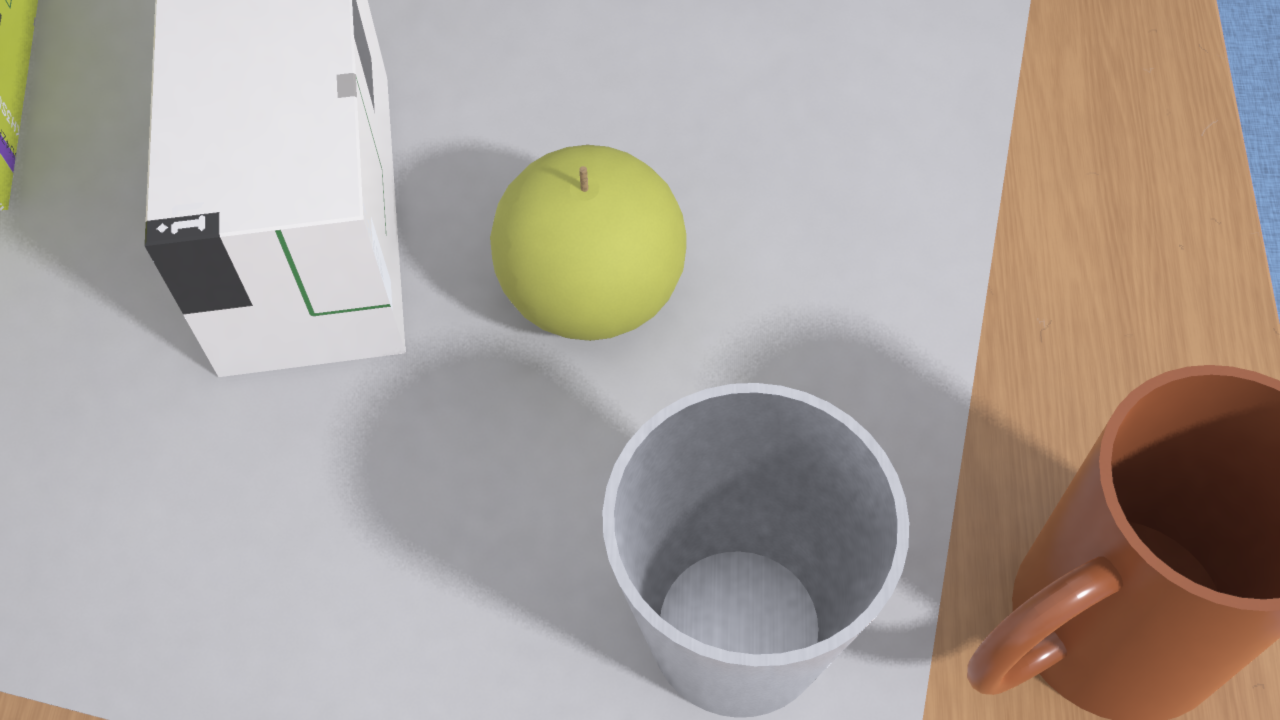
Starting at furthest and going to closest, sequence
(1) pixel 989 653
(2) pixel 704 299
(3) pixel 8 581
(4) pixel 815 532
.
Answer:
(2) pixel 704 299
(3) pixel 8 581
(4) pixel 815 532
(1) pixel 989 653

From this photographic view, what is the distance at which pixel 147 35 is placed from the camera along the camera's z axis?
0.566 m

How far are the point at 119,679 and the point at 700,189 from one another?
265 mm

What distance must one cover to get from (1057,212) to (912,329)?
78mm

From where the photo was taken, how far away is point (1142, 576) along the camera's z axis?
346 mm

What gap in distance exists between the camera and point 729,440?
15.58 inches

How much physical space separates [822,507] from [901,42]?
23.7 cm

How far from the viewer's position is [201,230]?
1.366 feet

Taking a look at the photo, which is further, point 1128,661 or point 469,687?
point 469,687

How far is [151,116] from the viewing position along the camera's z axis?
1.440ft

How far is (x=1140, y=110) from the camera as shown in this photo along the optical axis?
54.1 centimetres

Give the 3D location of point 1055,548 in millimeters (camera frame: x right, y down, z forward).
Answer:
(118, 54, 392)

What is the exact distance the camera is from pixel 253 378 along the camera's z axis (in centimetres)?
48.5

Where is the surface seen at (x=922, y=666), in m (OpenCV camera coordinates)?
(0.088, 0.096, 0.431)

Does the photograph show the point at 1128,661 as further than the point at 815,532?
No

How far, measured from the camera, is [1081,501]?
36.9 cm

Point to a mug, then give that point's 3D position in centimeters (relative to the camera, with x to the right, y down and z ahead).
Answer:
[1190, 518], at (17.2, 5.0, 43.2)

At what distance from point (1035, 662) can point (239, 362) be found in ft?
0.916
